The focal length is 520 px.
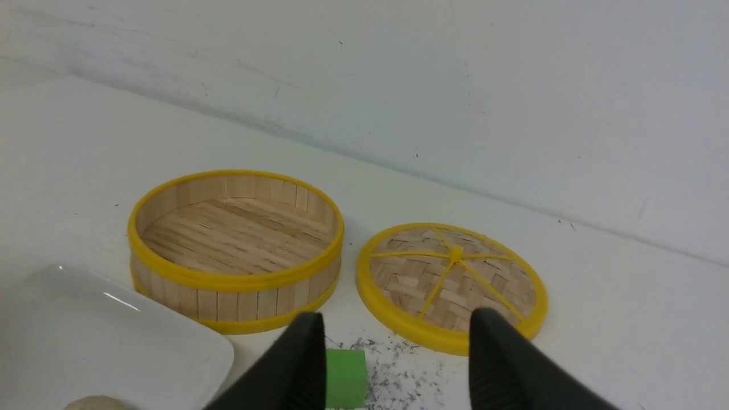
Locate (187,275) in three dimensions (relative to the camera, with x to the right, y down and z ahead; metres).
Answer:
(-0.171, 0.056, 0.469)

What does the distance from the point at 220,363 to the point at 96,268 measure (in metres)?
0.208

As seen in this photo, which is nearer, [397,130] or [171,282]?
[171,282]

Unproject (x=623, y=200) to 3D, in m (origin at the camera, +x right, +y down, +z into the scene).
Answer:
(0.355, -0.020, 0.743)

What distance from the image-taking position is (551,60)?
2.271 feet

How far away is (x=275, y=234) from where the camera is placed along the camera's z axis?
60.6cm

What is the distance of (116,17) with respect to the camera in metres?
0.934

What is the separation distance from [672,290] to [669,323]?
0.075 metres

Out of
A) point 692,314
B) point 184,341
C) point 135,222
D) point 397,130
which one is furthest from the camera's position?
point 397,130

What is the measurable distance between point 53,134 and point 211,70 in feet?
0.882

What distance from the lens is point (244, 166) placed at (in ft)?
2.617

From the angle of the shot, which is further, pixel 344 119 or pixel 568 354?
pixel 344 119

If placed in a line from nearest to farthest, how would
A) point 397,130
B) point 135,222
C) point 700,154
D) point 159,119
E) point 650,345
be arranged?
point 135,222 → point 650,345 → point 700,154 → point 397,130 → point 159,119

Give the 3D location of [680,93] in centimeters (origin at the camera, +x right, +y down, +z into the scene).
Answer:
(38.4, -15.2, 65.3)

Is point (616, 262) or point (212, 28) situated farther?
point (212, 28)

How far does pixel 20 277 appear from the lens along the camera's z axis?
525mm

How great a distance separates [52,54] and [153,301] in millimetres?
809

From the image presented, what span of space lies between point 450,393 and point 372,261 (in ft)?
0.592

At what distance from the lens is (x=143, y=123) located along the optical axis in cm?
88.4

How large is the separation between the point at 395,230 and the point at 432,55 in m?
0.275

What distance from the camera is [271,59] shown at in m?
0.854

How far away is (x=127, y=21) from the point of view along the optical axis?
3.048ft

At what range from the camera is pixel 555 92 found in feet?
2.328
